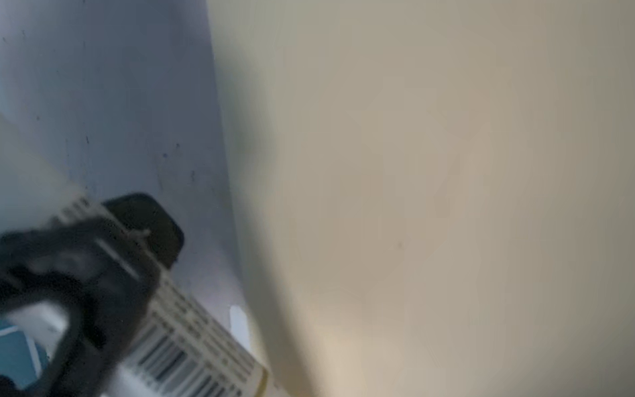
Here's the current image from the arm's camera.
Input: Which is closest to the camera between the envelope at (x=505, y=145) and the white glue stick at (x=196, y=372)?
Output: envelope
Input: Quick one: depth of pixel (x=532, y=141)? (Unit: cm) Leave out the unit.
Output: 5.8
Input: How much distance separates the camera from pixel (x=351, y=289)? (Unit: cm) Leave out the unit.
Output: 9.4
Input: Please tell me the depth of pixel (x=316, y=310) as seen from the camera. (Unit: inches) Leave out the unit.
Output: 4.2
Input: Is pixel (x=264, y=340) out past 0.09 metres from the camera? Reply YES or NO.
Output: YES
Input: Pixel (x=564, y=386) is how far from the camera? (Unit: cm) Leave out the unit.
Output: 5.8
